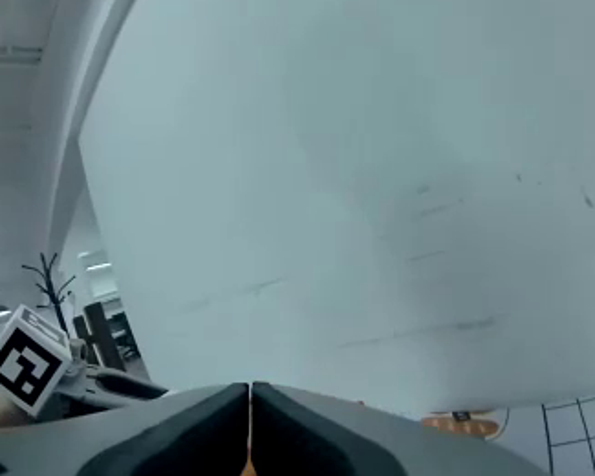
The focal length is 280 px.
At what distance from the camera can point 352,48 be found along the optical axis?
0.398 metres

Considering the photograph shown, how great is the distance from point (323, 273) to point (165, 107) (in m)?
0.638

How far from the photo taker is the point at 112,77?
87.3 centimetres

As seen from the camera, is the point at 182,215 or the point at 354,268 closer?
the point at 354,268

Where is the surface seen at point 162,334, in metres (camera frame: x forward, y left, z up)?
(0.980, 0.534, -0.387)

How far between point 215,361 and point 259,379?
0.616 ft

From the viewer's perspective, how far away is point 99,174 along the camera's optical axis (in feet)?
3.581

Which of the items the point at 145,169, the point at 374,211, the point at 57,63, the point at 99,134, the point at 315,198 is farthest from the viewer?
the point at 57,63

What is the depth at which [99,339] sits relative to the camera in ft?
6.338

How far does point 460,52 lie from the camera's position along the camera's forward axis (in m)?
0.319

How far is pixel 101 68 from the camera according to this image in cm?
92.0

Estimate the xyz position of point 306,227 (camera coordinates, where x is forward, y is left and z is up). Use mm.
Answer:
(514, -17, 19)

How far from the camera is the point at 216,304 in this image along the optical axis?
2.355 ft

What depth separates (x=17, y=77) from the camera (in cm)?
161.4

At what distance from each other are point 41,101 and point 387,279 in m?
2.891

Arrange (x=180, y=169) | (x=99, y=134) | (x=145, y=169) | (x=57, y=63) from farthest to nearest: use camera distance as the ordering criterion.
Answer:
1. (x=57, y=63)
2. (x=99, y=134)
3. (x=145, y=169)
4. (x=180, y=169)

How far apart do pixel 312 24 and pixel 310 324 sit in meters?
0.560

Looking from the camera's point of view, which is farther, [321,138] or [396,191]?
[321,138]

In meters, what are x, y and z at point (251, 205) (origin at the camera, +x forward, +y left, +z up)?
(0.580, 0.096, 0.069)

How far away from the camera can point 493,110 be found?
1.036 feet

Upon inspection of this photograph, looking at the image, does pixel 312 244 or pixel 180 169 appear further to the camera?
pixel 180 169

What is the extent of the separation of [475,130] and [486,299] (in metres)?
0.227

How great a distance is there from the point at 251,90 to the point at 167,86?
33.8 centimetres
